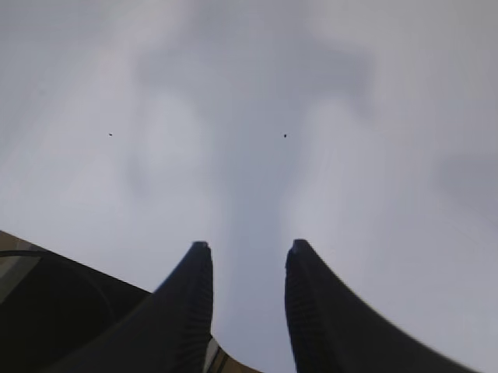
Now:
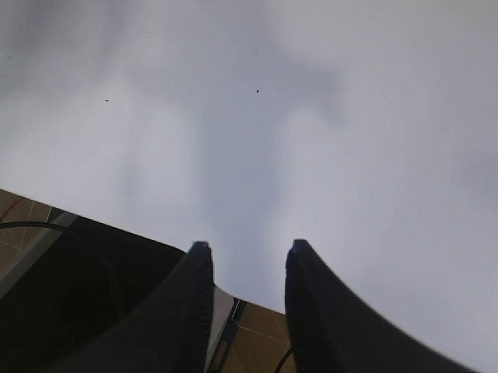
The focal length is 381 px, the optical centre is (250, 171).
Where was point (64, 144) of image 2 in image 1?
[58, 178]
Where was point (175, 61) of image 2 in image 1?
[191, 93]
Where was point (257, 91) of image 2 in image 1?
[285, 134]
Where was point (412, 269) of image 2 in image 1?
[447, 350]
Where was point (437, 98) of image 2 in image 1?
out of view
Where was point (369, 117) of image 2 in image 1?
[415, 175]
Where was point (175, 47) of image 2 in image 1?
[192, 76]
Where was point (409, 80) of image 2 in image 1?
[467, 135]
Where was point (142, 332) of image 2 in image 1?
on the gripper
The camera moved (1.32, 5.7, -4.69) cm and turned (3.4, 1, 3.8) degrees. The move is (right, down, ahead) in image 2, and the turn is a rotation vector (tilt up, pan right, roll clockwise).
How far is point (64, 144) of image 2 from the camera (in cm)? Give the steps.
In image 1: (58, 178)
Lens distortion: small
With the camera's turn undone = (58, 178) rotated by (-3.4, -1, -3.8) degrees = (50, 214)
Parallax in y = 214 - 144 = 70 px
Pixels from centre = 214 - 171 = 43 px
Depth = (focal length * move down - pixels from centre * move ahead) / parallax = (381 * 5.7 - 43 * (-4.69)) / 70 = (2171.7 - (-201.67)) / 70 = 2373.37 / 70 = 33.9 cm
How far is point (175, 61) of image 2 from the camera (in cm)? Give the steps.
In image 1: (191, 93)
Lens distortion: small
With the camera's turn undone = (191, 93) rotated by (-3.4, -1, -3.8) degrees = (181, 120)
Parallax in y = 120 - 61 = 59 px
Pixels from centre = 120 - 171 = -51 px
Depth = (focal length * move down - pixels from centre * move ahead) / parallax = (381 * 5.7 - (-51) * (-4.69)) / 59 = (2171.7 - 239.19) / 59 = 1932.51 / 59 = 32.8 cm
